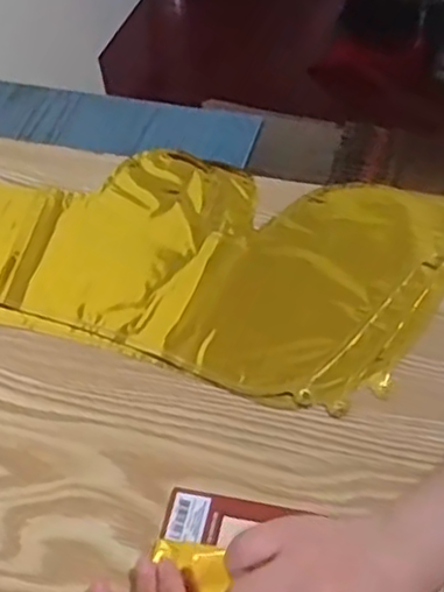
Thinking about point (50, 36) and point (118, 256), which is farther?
point (50, 36)

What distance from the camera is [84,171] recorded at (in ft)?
2.169

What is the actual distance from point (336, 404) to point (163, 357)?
0.126 metres

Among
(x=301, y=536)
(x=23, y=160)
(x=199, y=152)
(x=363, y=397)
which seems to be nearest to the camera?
(x=301, y=536)

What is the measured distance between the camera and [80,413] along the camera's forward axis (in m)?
0.515

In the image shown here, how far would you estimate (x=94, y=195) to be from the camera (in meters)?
0.633

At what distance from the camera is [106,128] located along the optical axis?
761 mm

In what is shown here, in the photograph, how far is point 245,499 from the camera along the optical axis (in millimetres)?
463

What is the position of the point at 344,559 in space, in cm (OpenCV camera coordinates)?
(6.2, 13.4, 37.7)

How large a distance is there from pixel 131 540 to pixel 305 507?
0.357 ft

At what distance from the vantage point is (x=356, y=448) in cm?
48.3

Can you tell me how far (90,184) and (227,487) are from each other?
312mm

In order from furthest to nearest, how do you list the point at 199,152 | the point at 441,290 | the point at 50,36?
the point at 50,36 > the point at 199,152 > the point at 441,290

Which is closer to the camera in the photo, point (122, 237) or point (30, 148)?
point (122, 237)

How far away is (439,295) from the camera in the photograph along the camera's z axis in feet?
1.821

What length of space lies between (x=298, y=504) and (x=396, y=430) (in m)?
0.083

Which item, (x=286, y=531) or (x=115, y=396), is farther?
(x=115, y=396)

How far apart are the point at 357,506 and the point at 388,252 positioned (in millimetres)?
211

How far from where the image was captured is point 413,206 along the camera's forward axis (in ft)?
1.997

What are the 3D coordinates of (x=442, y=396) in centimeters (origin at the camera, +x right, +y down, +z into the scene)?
(14.9, 6.8, 50.2)

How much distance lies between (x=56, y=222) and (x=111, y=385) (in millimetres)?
166

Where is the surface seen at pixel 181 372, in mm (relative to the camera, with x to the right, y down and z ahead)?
(-28, 54, 526)

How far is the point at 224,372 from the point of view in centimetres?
52.1
